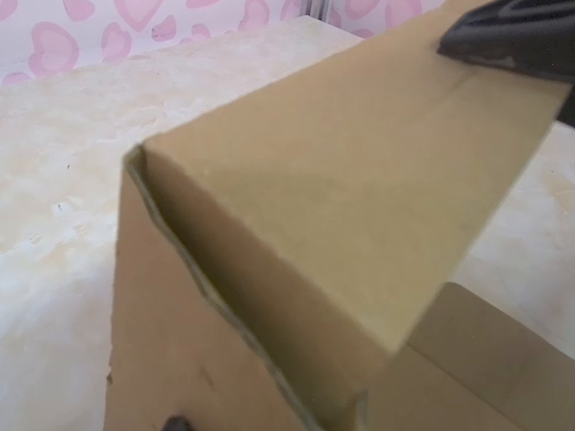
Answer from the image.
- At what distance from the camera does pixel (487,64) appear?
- Roughly 104 millimetres.
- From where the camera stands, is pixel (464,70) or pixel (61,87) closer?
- That would be pixel (464,70).
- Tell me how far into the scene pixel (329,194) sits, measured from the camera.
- I'd say 68 millimetres.
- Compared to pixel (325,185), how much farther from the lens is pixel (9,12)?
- 337 millimetres more distance.
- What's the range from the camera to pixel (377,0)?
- 637 millimetres from the camera.
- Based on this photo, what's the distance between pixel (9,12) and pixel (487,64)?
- My estimate is 483 millimetres.
